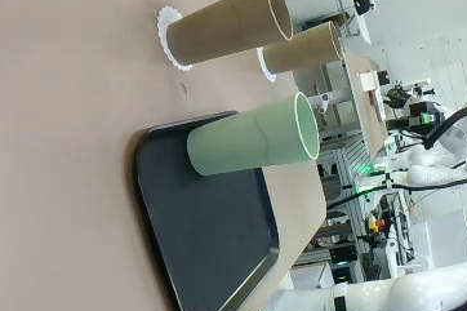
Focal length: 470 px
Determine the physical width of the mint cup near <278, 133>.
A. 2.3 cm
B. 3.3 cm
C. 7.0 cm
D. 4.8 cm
C. 7.0 cm
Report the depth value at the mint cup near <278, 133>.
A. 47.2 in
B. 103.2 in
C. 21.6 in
C. 21.6 in
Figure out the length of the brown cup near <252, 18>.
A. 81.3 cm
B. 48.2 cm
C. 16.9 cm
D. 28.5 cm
C. 16.9 cm
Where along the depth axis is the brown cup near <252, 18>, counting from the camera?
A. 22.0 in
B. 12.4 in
A. 22.0 in
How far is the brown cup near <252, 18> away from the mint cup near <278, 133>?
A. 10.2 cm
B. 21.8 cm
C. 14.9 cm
C. 14.9 cm
